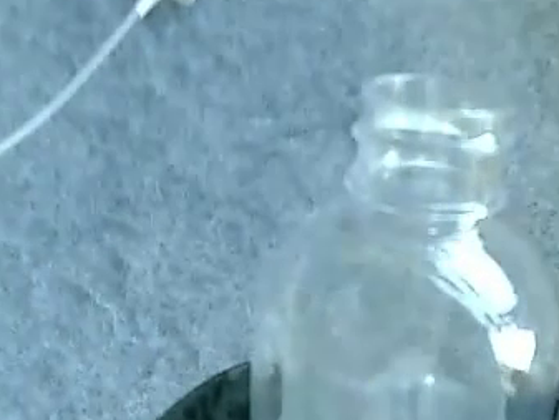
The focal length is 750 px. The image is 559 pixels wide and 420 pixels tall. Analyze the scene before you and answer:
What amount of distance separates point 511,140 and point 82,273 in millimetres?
175

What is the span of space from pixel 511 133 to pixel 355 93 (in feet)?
0.221

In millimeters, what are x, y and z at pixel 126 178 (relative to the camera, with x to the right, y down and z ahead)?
(-55, -11, 288)

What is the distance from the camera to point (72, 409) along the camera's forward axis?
0.882ft

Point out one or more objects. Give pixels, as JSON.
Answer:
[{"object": "clear bottle", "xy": [410, 341]}]

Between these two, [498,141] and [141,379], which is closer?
[141,379]

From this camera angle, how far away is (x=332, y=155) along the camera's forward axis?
0.971 feet

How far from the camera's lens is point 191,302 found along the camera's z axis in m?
0.279

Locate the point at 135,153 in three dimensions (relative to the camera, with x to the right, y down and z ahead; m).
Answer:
(-0.053, -0.021, 0.290)

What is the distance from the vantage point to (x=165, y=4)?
0.999ft

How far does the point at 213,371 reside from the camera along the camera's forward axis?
0.900 ft

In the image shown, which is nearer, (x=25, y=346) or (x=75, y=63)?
(x=25, y=346)

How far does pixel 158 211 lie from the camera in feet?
0.939

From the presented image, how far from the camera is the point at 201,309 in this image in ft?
0.916

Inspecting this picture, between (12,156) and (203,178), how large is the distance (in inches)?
2.62

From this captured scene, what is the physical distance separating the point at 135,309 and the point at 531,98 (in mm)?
181

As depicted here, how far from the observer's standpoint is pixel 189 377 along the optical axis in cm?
27.3
